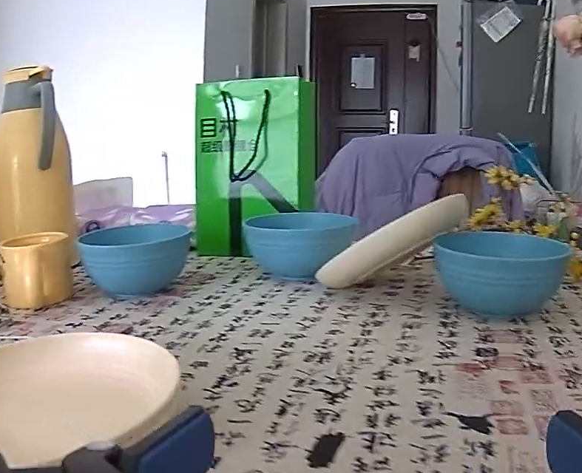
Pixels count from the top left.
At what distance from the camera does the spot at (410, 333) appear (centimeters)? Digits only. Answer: 49.5
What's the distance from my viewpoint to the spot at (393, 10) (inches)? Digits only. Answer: 187.9
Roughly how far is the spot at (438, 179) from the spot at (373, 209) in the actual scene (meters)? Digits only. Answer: 0.186
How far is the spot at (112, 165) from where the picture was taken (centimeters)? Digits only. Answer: 326.5
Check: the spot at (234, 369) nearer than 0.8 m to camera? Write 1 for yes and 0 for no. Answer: 1
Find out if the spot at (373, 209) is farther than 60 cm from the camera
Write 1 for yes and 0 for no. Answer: 1
